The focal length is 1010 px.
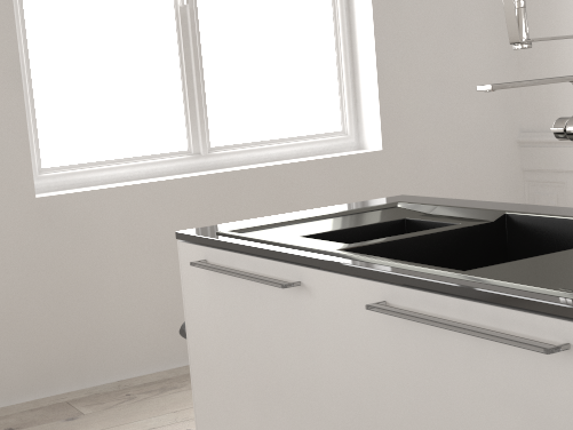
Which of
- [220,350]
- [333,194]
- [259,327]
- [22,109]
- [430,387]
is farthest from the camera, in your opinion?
[333,194]

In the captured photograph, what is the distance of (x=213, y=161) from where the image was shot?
4657 millimetres

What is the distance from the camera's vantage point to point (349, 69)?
5.00 m

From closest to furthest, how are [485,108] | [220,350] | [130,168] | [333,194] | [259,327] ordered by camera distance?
[259,327] → [220,350] → [130,168] → [333,194] → [485,108]

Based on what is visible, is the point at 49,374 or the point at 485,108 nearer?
the point at 49,374

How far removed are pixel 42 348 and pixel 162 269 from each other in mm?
624

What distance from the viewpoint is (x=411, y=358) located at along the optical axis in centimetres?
157

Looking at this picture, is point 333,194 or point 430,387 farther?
point 333,194

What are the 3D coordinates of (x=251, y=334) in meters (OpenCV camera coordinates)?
(-0.07, 0.24, 1.99)

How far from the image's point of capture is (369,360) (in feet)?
5.45

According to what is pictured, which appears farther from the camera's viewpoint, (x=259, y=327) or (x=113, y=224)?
(x=113, y=224)

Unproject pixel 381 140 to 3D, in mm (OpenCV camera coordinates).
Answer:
(451, -360, 4939)

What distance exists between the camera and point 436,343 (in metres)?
1.51

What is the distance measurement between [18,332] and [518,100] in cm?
285

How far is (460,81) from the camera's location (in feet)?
16.9

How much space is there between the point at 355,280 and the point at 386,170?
3.33 meters

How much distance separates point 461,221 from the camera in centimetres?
209

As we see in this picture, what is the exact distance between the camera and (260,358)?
1.98 m

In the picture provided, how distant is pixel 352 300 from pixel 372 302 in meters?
0.05

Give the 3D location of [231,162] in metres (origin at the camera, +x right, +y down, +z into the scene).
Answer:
(-0.26, -0.24, 4.72)

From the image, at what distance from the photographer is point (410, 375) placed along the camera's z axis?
5.16 feet

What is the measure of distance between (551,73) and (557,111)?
19 centimetres

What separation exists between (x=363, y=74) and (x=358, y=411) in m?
3.44
